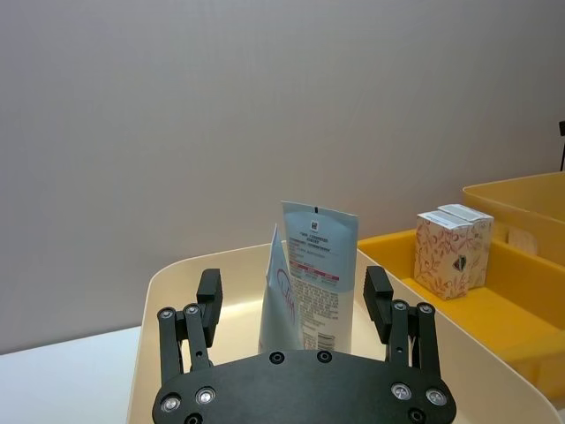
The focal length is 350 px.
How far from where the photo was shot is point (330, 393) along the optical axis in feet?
0.358

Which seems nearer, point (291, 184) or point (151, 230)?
point (151, 230)

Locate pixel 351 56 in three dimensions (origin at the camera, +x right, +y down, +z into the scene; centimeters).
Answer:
(8.6, -19.2, 42.4)

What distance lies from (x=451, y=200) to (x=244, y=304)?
346 millimetres

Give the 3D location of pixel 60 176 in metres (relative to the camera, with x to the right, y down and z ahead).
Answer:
(-0.241, -0.041, 0.375)

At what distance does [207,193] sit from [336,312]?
0.728 feet

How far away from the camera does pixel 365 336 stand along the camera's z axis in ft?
1.258

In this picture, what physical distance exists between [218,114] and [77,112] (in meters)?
0.147

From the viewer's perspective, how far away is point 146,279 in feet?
1.423

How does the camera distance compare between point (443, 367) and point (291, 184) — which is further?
point (291, 184)

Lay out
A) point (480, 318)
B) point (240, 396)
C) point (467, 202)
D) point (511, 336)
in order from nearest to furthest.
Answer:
point (240, 396)
point (511, 336)
point (480, 318)
point (467, 202)

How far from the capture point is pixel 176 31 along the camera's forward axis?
0.365m

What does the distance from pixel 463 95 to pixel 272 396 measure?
505 mm

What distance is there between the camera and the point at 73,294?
0.414 metres

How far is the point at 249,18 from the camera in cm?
38.3

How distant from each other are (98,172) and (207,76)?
0.162 meters

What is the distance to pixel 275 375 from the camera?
115mm

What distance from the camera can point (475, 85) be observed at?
18.99 inches

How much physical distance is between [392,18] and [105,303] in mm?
499

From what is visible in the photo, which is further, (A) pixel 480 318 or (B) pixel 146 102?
(A) pixel 480 318

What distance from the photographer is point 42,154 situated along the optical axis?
1.194 ft

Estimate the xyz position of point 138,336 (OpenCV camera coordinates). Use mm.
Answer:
(-178, 152, 428)

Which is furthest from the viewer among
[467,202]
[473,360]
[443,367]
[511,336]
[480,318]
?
[467,202]
